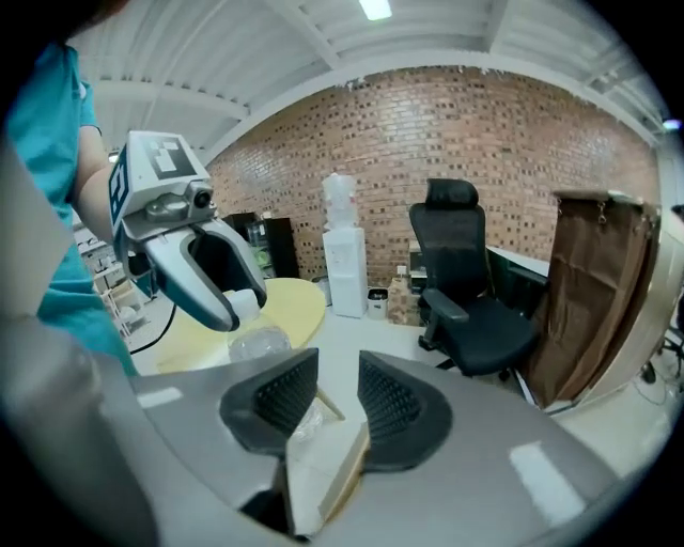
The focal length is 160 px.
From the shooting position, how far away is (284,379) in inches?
3.05

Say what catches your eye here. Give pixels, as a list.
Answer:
- round yellow wooden table (286, 305)

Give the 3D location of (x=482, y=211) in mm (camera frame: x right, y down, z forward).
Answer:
(749, -314, 662)

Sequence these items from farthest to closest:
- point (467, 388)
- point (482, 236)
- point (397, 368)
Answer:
point (482, 236) → point (397, 368) → point (467, 388)

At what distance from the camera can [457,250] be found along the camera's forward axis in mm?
692

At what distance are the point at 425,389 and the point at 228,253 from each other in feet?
0.570

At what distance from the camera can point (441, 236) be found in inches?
28.03

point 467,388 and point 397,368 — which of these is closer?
point 467,388

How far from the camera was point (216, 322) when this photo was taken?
0.092 metres

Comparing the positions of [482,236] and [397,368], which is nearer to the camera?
[397,368]

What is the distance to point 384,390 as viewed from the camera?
71mm

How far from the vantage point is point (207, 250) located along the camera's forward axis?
128 millimetres

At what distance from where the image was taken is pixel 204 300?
0.089 meters

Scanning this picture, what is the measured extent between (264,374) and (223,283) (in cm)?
11.4

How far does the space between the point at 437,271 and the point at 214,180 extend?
154.27 inches

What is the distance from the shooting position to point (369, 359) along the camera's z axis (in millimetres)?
87

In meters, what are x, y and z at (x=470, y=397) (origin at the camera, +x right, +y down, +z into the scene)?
(0.049, 0.048, 0.041)

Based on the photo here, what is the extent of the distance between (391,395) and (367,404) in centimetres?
3.4
